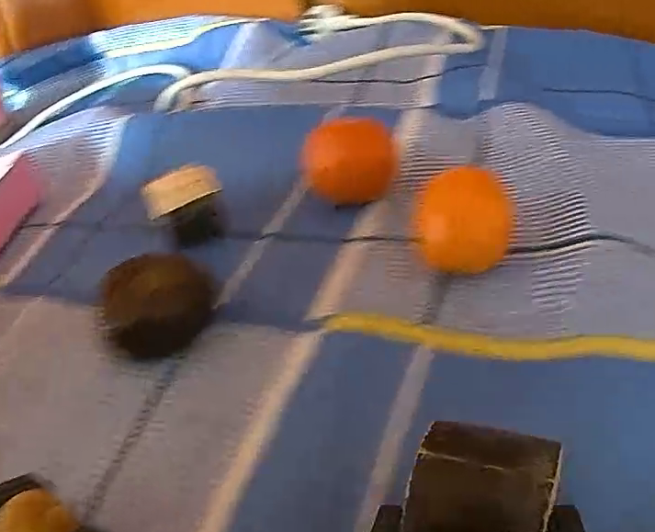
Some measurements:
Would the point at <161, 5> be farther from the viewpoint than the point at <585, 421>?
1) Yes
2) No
1)
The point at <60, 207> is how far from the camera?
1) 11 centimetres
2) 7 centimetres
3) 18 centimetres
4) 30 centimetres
4)
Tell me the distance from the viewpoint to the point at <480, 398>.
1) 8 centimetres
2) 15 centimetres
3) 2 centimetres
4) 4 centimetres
2)
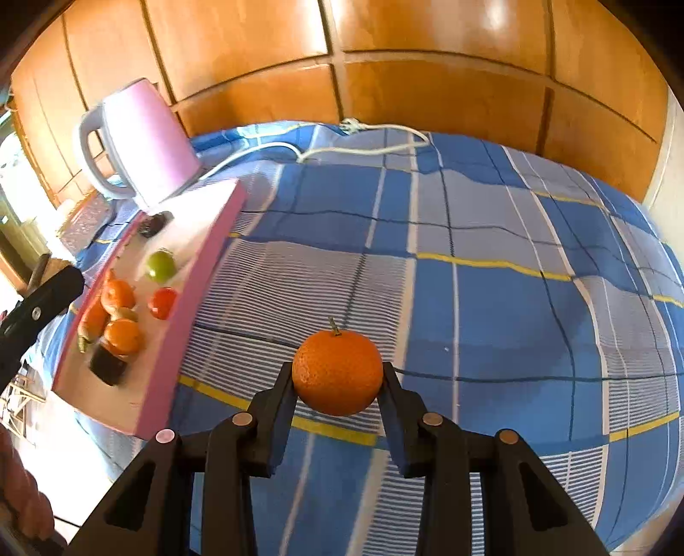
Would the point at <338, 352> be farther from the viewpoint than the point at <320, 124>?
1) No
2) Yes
1)
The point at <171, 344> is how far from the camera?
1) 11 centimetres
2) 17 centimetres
2)
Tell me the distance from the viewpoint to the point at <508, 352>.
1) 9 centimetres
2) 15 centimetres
2)
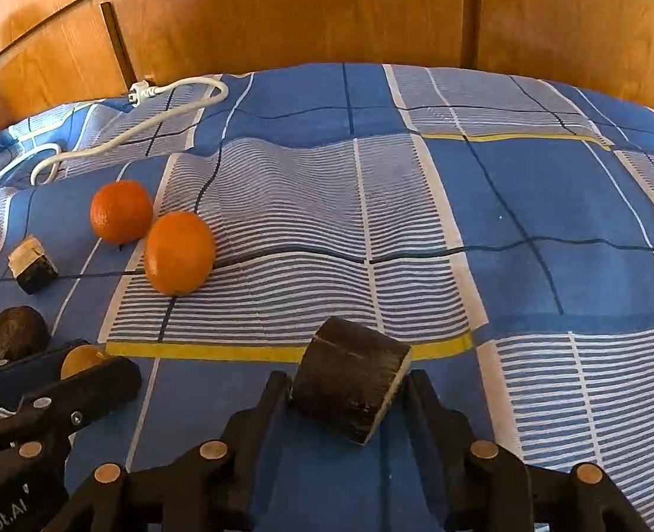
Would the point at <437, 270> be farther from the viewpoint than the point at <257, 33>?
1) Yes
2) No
2)
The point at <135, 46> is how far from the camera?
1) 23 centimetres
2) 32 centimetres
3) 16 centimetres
2)
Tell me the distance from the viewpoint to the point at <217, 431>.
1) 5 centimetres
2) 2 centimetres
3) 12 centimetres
3)
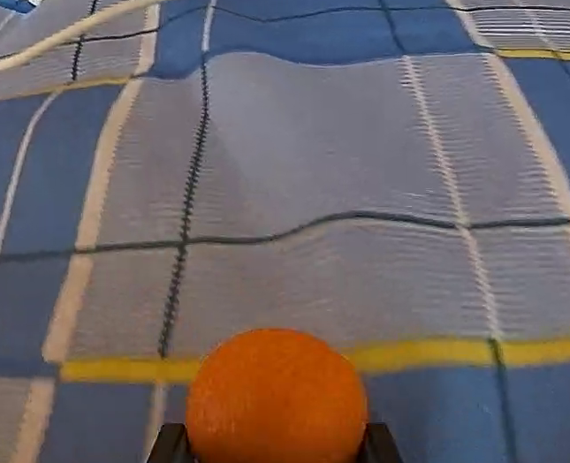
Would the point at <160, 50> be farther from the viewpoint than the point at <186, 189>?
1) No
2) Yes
2)
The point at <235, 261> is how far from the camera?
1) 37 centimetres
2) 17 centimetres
2)
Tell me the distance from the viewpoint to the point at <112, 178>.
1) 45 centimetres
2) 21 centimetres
2)
